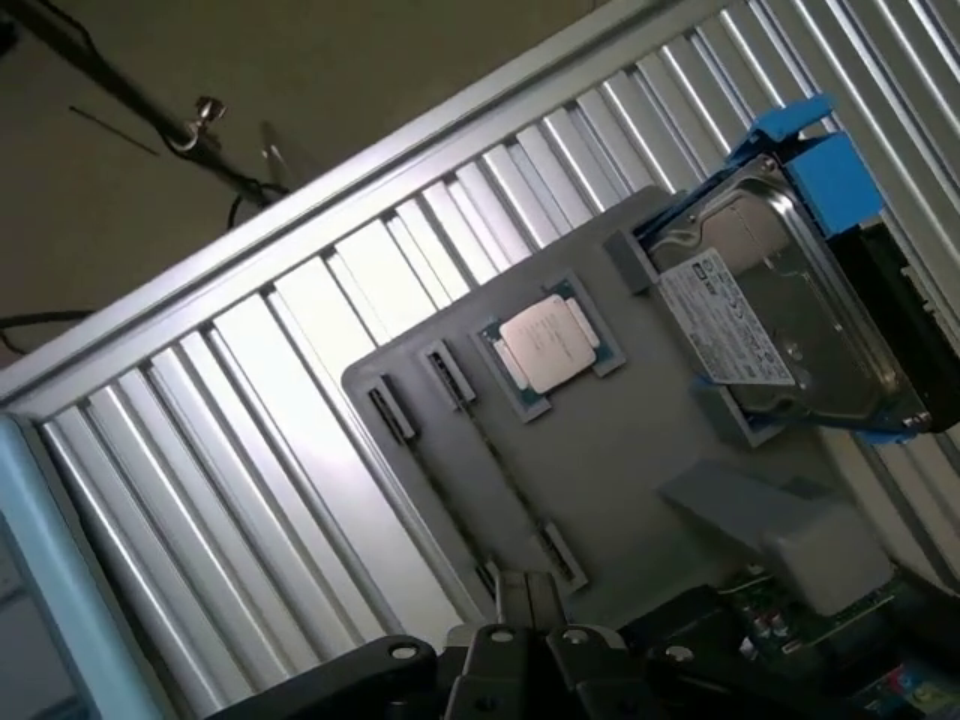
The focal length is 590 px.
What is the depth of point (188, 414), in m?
0.326
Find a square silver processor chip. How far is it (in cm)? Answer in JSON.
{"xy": [548, 342], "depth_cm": 30.9}
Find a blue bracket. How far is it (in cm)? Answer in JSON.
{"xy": [837, 183], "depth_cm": 17.0}
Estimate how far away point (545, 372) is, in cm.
30.9
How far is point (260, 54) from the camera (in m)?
1.208
